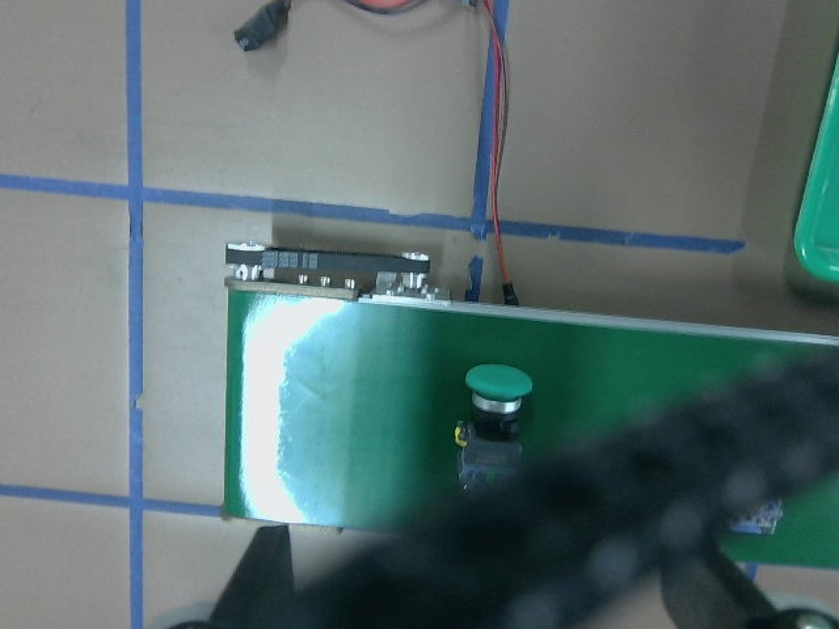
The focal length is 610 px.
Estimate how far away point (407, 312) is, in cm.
36.1
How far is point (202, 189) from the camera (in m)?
0.421
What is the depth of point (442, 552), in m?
0.164
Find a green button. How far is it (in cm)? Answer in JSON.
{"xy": [500, 383], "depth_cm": 35.4}
